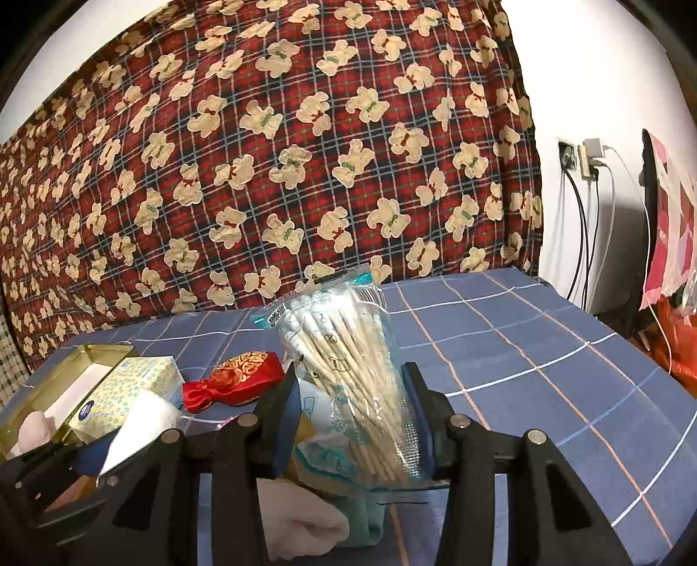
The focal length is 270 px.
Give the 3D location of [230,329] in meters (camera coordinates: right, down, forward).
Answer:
(-0.194, 0.047, 0.397)

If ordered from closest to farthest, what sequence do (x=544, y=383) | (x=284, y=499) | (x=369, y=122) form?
(x=284, y=499)
(x=544, y=383)
(x=369, y=122)

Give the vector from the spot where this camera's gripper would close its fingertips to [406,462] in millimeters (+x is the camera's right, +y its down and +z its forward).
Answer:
(19, 22, -47)

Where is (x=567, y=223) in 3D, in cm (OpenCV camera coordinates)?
(53.2, -18.9, 48.1)

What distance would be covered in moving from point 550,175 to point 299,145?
551mm

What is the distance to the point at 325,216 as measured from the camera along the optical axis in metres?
0.444

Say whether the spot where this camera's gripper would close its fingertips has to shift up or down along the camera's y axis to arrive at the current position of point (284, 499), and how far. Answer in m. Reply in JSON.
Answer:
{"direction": "down", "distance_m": 0.063}

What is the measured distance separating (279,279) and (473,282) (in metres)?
0.354

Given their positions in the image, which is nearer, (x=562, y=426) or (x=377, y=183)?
(x=562, y=426)

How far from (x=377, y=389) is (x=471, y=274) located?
0.452 m

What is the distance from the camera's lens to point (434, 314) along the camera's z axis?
1.207 feet

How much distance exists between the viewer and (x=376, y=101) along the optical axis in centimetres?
36.8

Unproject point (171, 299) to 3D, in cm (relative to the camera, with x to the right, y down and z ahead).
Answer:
(-36.5, 0.0, 45.4)

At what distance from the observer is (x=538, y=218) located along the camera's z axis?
0.434 m

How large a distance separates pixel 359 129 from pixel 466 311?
1.125 ft

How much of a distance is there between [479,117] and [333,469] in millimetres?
573

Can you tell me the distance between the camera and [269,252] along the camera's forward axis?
0.456 metres

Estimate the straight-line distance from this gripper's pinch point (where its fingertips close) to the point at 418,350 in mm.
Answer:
185

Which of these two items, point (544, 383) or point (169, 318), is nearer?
point (544, 383)

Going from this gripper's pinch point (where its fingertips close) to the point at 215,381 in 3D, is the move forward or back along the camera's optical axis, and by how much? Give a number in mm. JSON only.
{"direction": "forward", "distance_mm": 105}

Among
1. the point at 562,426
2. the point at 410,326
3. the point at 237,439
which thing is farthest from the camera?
the point at 410,326

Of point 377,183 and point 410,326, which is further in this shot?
point 377,183

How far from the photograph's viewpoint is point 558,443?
14.0 centimetres

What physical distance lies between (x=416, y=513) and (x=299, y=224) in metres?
0.435

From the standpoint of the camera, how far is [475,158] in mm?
415

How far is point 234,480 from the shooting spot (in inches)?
1.98

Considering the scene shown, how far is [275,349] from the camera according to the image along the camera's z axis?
0.336 meters
